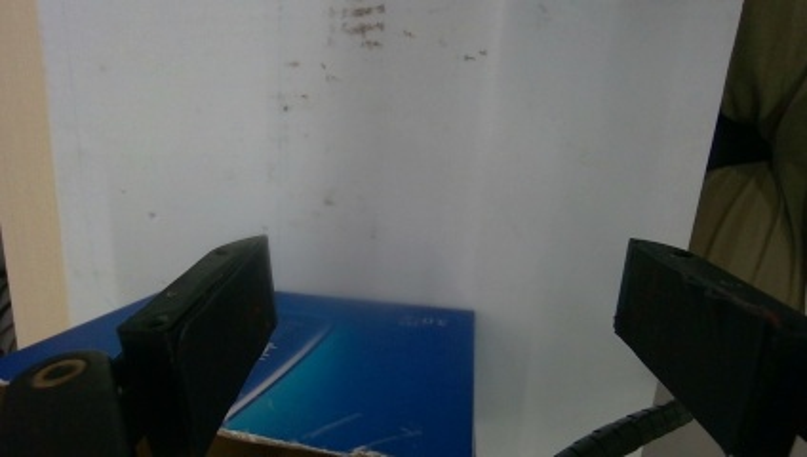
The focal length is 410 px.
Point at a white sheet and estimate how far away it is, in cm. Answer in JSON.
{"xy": [429, 172], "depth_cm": 29.8}
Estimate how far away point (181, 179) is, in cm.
33.1
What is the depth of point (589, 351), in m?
0.31
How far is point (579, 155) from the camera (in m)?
0.28
